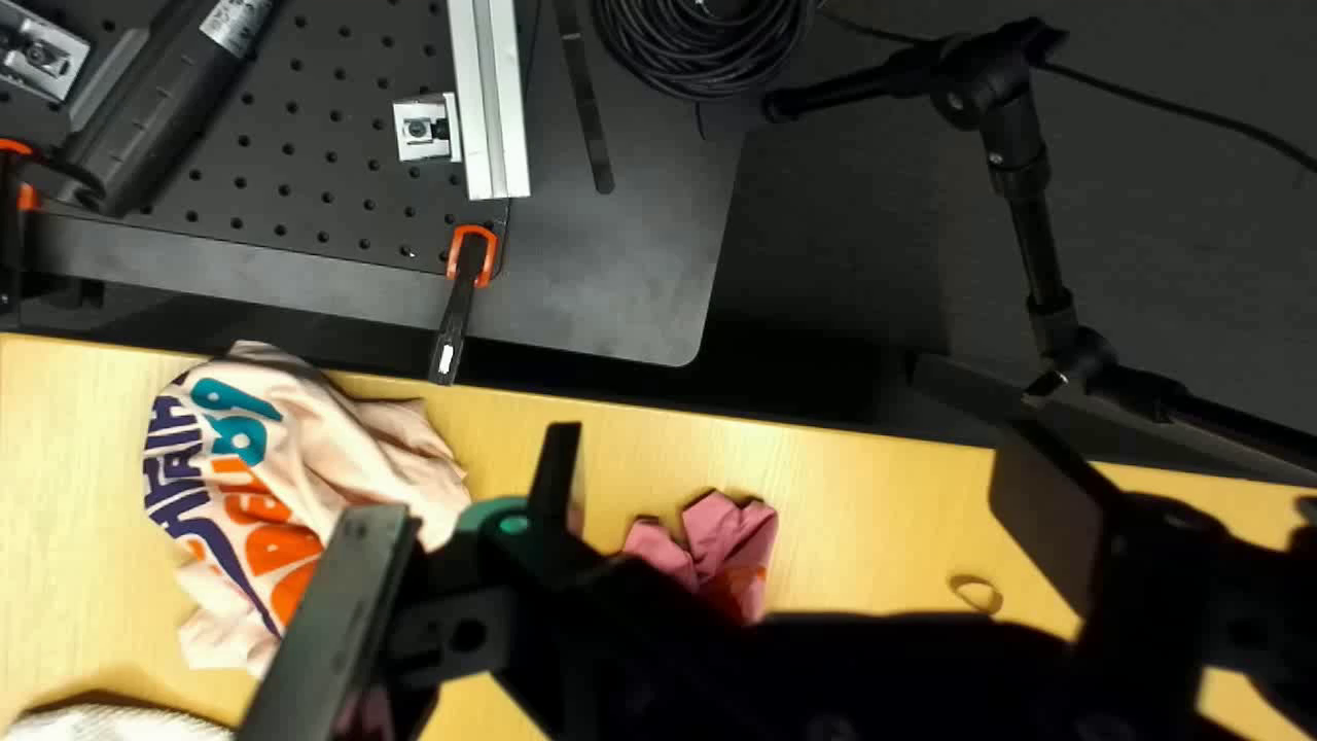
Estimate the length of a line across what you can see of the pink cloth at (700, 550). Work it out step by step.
Real span ~ 11.2 cm
Edges: (626, 537), (769, 562)
Span in the image = sqrt((769 - 626)**2 + (562 - 537)**2) = 145 px
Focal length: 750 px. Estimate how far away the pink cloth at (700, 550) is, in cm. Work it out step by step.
Distance from the camera = focal length * real span / span in the image = 750 * 11.2 / 145 = 57.9 cm
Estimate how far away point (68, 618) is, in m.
0.516
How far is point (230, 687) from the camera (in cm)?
55.3
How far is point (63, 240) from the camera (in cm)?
47.0
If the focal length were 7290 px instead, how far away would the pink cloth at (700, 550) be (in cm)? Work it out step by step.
Distance from the camera = focal length * real span / span in the image = 7290 * 11.2 / 145 = 563.1 cm
